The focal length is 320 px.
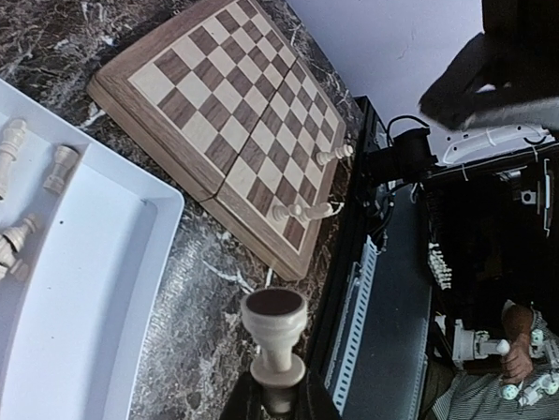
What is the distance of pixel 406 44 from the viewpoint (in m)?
0.578

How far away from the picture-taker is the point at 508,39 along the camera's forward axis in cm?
10.7

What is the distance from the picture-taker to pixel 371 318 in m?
0.502

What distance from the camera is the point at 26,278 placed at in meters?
0.152

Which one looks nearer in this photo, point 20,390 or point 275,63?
point 20,390

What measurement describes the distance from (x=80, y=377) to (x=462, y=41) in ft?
2.565

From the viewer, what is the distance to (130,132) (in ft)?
0.781

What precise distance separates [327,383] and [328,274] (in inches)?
5.88

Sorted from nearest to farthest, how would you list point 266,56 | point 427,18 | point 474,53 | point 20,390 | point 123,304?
point 474,53
point 20,390
point 123,304
point 266,56
point 427,18

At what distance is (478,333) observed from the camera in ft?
2.925

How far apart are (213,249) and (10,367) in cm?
20.0

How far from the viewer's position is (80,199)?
0.654ft

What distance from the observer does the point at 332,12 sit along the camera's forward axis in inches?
22.36

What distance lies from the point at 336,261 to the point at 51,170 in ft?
1.231

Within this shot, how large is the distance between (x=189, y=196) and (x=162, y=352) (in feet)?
0.452

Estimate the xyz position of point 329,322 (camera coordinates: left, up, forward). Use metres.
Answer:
(-0.067, -0.149, 0.410)

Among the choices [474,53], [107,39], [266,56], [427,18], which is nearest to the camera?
[474,53]

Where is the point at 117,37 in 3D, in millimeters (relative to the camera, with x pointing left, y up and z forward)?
(149, 161, 243)

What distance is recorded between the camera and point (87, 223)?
0.661 ft

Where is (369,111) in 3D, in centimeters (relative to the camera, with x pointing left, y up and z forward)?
(-20.5, 22.4, 69.0)

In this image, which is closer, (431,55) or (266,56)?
(266,56)

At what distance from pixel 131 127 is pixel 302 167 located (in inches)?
8.33
